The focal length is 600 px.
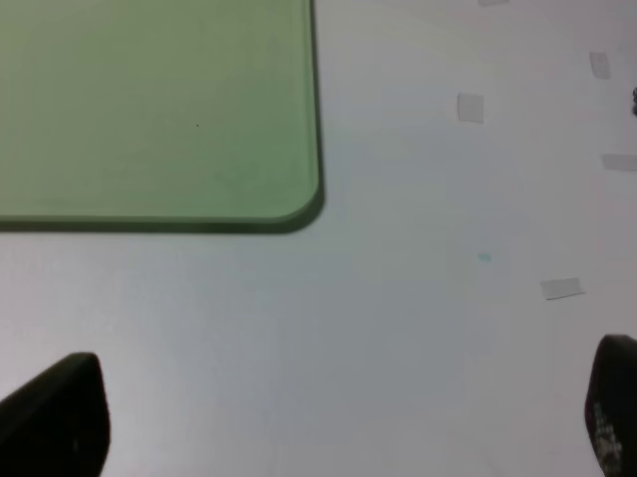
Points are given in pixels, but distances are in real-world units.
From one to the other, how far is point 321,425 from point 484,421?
0.09 metres

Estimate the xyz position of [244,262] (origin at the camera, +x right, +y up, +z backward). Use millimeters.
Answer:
(-47, -18, -392)

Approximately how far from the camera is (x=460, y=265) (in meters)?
0.40

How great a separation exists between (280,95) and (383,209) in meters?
0.12

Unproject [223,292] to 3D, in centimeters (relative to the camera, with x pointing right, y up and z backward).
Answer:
(-5.9, -3.6, -38.0)

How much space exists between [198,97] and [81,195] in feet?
0.37

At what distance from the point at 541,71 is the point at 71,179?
0.38 meters

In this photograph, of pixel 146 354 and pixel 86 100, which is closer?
pixel 146 354

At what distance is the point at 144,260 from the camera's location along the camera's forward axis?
1.267 feet

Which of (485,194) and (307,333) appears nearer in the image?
(307,333)

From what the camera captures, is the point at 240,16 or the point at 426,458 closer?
the point at 426,458

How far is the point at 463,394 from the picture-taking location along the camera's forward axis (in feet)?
1.18

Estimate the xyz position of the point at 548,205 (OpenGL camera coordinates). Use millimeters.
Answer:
(165, 22, -436)

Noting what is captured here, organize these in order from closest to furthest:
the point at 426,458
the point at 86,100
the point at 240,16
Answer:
the point at 426,458
the point at 86,100
the point at 240,16

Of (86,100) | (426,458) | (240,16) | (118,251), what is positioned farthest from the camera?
(240,16)

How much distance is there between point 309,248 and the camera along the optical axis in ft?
1.31

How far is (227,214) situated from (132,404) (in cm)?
13.4

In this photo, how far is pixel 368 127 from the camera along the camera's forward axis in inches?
18.05

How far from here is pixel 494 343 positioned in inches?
14.89

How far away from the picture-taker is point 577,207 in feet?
1.43

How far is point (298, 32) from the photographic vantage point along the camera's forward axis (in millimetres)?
500

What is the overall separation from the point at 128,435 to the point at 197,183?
0.555 ft

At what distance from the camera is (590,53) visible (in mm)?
522
